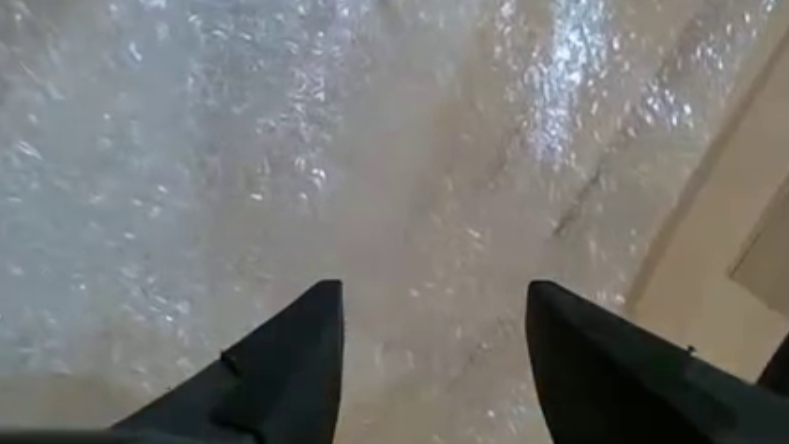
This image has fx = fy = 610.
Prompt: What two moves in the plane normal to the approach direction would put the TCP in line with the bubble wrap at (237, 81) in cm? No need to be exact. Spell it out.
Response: Left seven centimetres / up two centimetres.

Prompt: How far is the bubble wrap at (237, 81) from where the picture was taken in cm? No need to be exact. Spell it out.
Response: Twenty-five centimetres.

